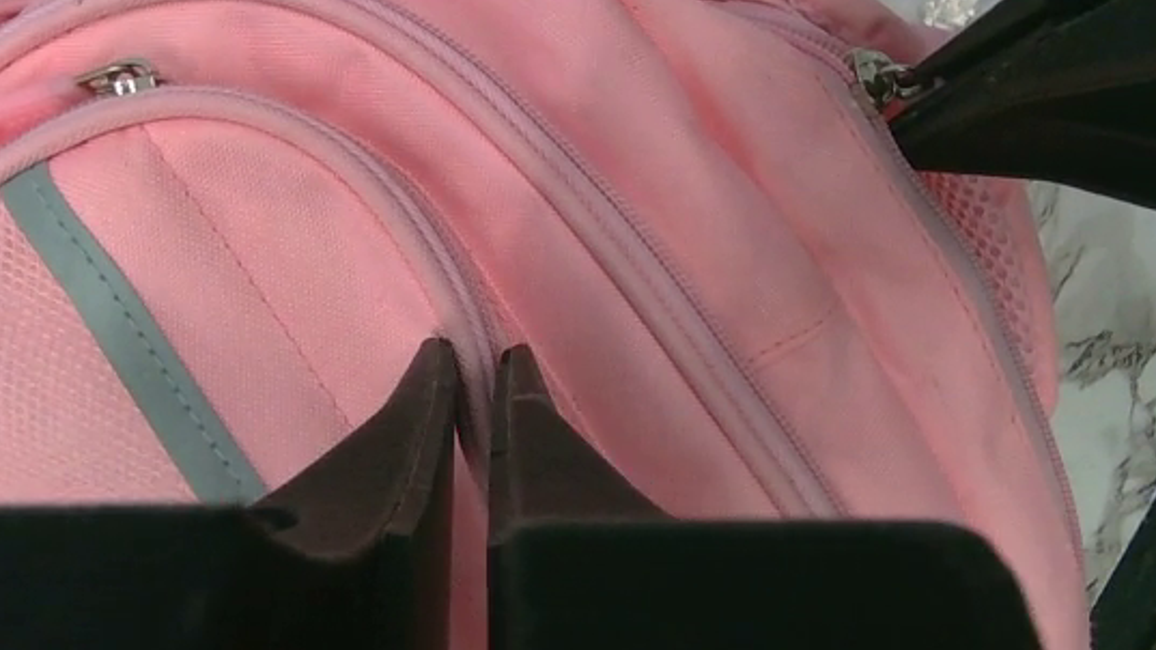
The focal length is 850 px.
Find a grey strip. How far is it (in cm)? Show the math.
Pixel: (125, 319)
Edge pixels: (107, 357), (155, 324)
Span in pixels = √((155 − 107)² + (357 − 324)²) = 58 px
Real span ≈ 1.1 cm
Distance from the camera = focal length × real span / span in pixels = 850 × 1.1 / 58 = 16.1 cm
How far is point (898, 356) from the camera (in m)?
0.166
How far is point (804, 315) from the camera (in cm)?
16.0
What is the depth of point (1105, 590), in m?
0.266
